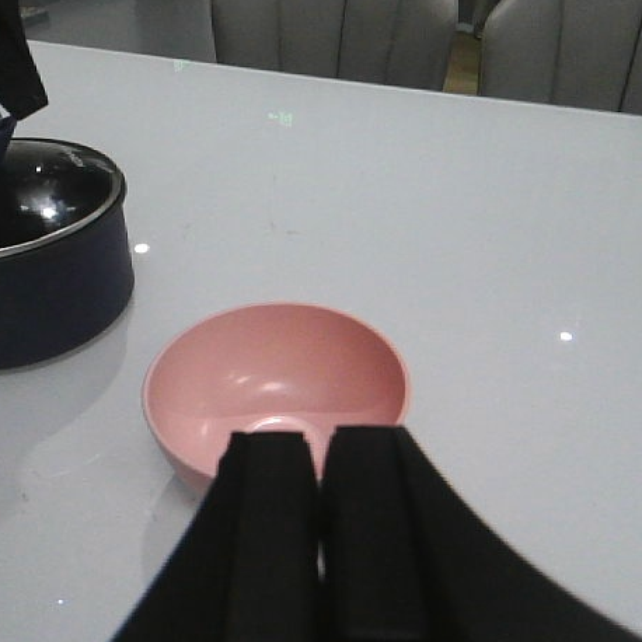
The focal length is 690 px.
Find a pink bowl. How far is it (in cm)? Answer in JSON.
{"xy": [299, 367], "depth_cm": 40.9}
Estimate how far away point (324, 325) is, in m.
0.404
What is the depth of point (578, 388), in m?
0.429
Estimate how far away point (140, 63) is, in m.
0.983
